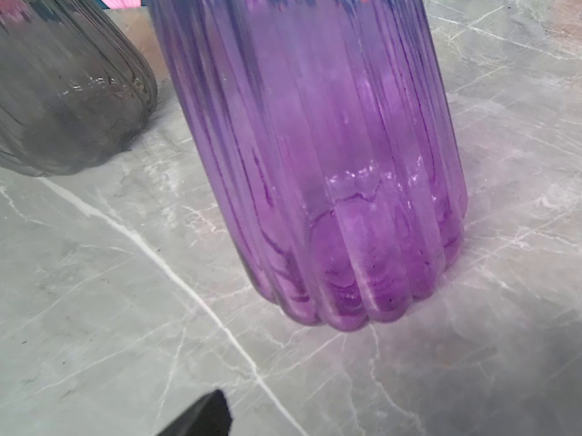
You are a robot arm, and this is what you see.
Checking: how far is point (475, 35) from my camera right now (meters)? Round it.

0.31

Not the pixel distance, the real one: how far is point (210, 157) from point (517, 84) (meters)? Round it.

0.22

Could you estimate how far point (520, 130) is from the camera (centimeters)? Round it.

24

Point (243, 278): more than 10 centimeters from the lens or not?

yes

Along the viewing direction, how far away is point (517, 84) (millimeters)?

260

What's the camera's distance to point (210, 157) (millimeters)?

156

